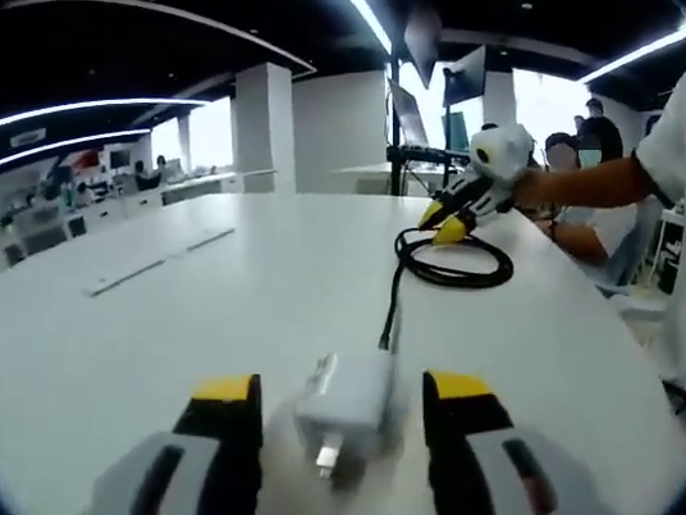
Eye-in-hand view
In the comparison between point [177, 301] and point [549, 328], the closer to the camera is point [549, 328].
From the lens, point [259, 304] is about 0.239 m away.
The depth of point [333, 267] is 0.314 m.
In camera coordinates, point [297, 278] has a depth of 0.288 m.
Between point [333, 267] and point [177, 301], the distance is 0.180 m.
The distance between the camera and point [492, 178] comes out to 0.321 m.
